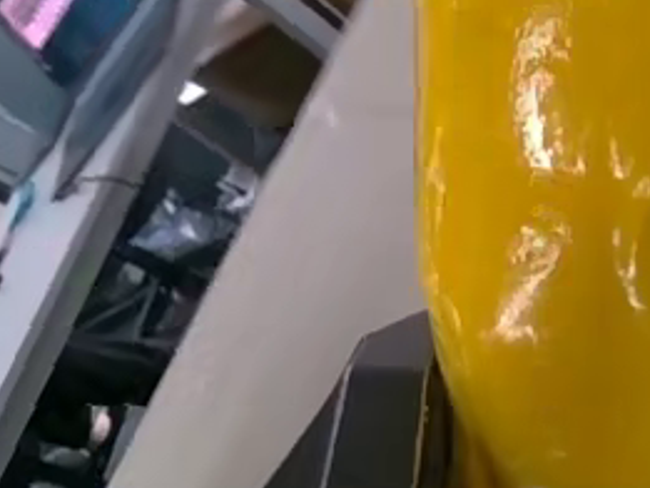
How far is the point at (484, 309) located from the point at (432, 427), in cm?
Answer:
0.9cm
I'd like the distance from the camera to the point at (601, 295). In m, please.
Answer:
0.061m
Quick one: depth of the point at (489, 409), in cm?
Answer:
6.4cm
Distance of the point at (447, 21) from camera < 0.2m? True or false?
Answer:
True
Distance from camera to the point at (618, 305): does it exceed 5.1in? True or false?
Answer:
False
